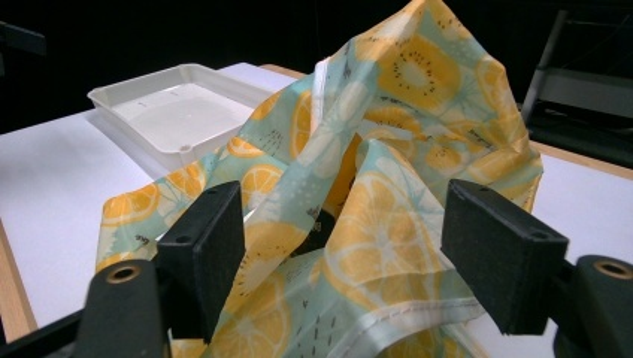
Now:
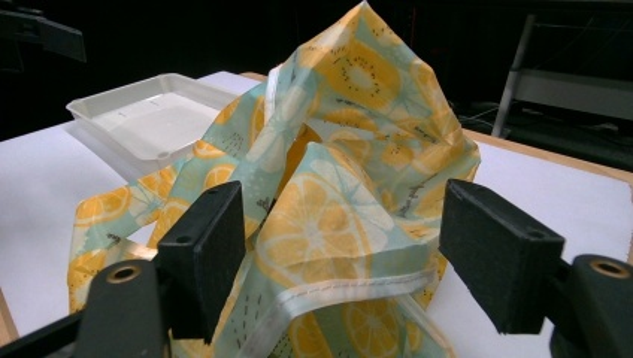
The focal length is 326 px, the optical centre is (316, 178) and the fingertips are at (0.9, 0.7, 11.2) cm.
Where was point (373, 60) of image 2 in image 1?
[432, 55]
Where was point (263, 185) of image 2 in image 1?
[315, 192]
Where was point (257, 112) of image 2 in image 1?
[300, 109]
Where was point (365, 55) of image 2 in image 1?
[422, 50]
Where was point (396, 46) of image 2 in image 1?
[464, 41]
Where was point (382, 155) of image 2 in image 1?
[427, 158]
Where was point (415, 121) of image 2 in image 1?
[471, 124]
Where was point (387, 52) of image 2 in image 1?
[451, 47]
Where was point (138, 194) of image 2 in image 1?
[166, 192]
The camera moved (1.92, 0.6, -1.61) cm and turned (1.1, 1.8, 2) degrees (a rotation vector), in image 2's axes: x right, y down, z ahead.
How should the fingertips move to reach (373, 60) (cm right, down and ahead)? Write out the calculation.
In image 1: (432, 55)
Lens distortion: small
Corrected for the turn = (432, 55) rotated by (-1.1, -1.8, -2) degrees = (416, 60)
Shift in x = 416 - 373 = 43 px
Pixels from centre = 416 - 316 = 100 px
Depth = (focal length * move right - pixels from centre * move ahead) / shift = (326 * 1.92 - 100 * (-1.61)) / 43 = (625.92 - (-161)) / 43 = 786.92 / 43 = 18.3 cm
Right of the camera = (x - centre x) * depth / focal length = (373 - 316) * 18.3 / 326 = 3.2 cm
Down from the camera = (y - centre y) * depth / focal length = (60 - 178) * 18.3 / 326 = -6.6 cm
Offset = (right, down, depth) - fingertips = (3.2, -6.6, 18.3) - (0.9, 0.7, 11.2) = (2.3, -7.3, 7.1) cm
Between the fingers? no
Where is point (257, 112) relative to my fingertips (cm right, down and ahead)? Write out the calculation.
In image 1: (300, 109)
Lens distortion: small
Corrected for the turn = (300, 109) rotated by (-1.1, -1.8, -2) degrees = (288, 116)
Shift in x = 288 - 257 = 31 px
Pixels from centre = 288 - 316 = -28 px
Depth = (focal length * move right - pixels from centre * move ahead) / shift = (326 * 1.92 - (-28) * (-1.61)) / 31 = (625.92 - 45.08) / 31 = 580.84 / 31 = 18.7 cm
Right of the camera = (x - centre x) * depth / focal length = (257 - 316) * 18.7 / 326 = -3.4 cm
Down from the camera = (y - centre y) * depth / focal length = (112 - 178) * 18.7 / 326 = -3.8 cm
Offset = (right, down, depth) - fingertips = (-3.4, -3.8, 18.7) - (0.9, 0.7, 11.2) = (-4.3, -4.5, 7.5) cm
Between the fingers? no
